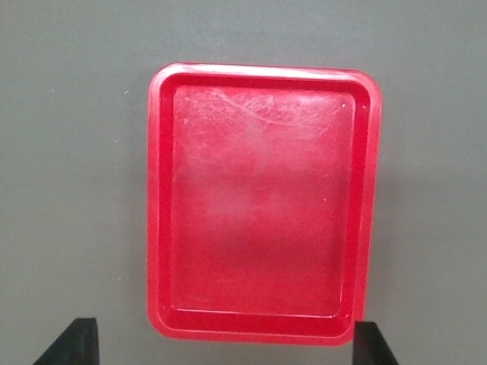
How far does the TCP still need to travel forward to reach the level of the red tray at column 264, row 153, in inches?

14.6in

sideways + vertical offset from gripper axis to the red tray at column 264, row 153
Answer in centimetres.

2.1cm to the right and 4.0cm up

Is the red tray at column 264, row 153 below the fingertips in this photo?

no

